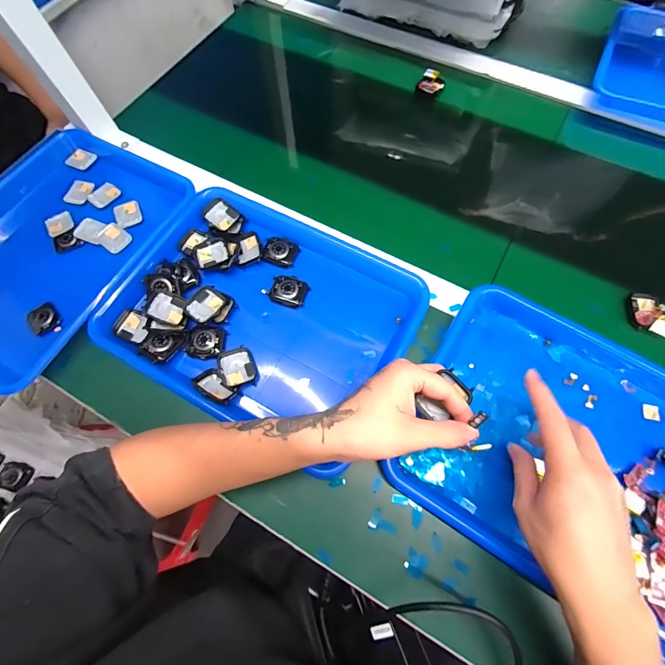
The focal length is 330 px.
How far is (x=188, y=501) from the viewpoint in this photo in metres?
0.30

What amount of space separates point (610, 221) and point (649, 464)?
0.62 meters

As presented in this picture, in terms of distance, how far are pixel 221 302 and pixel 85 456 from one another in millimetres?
197

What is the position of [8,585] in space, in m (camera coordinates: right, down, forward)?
(-0.206, 0.160, 0.211)

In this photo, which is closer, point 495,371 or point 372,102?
point 495,371

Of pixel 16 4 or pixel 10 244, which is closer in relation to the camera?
pixel 16 4

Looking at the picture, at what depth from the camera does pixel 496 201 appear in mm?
884

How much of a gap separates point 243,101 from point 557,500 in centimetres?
83.7

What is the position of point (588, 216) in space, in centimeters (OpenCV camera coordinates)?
(58.3, -26.3, 75.5)

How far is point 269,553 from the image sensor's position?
429 millimetres

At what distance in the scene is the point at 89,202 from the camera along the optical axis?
0.46m

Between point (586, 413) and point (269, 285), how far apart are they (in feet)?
1.26

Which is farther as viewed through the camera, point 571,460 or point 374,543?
point 374,543

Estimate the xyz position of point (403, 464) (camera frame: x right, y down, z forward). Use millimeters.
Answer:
(73, 136, 342)

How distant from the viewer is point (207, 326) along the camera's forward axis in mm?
386

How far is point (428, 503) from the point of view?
330mm

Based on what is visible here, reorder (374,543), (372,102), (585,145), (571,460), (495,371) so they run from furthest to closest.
(372,102) → (585,145) → (495,371) → (374,543) → (571,460)

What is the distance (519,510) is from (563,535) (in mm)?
37

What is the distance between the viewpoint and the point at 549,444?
10.27 inches

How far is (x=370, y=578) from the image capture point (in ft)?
1.03

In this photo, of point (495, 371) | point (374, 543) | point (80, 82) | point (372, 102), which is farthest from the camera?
point (372, 102)

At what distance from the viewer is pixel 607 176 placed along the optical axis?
0.69 metres

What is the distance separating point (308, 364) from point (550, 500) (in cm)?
24.8
